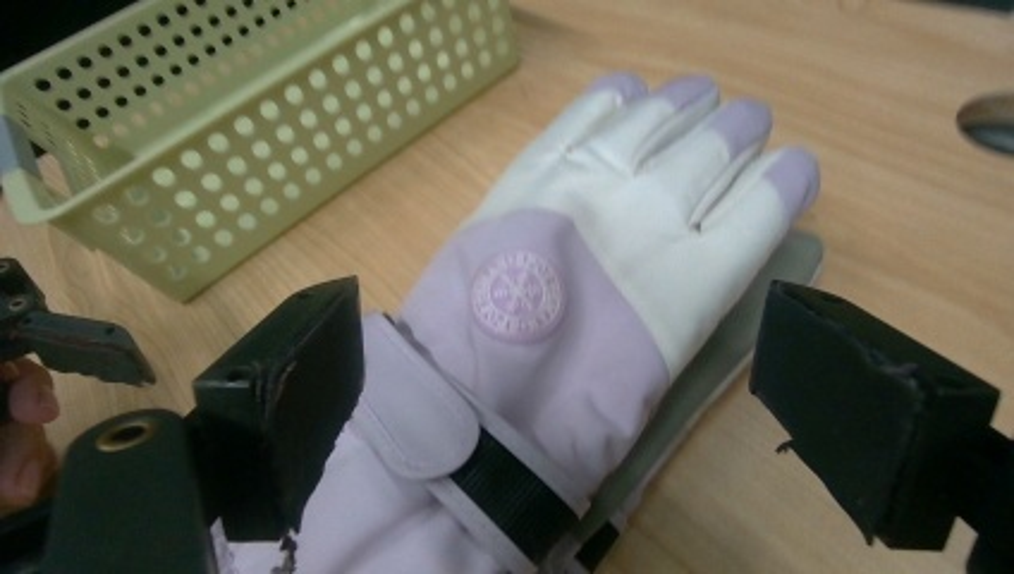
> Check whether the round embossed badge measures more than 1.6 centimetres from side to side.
yes
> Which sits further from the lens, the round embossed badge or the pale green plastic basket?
the pale green plastic basket
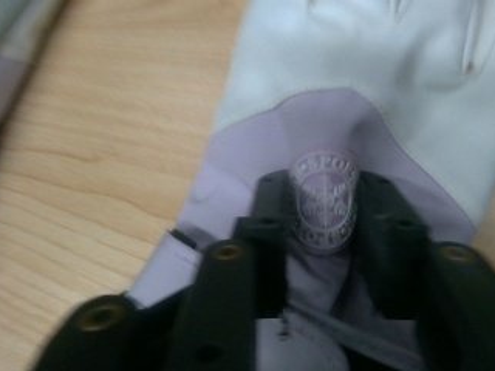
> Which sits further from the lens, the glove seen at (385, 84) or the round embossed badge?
the glove
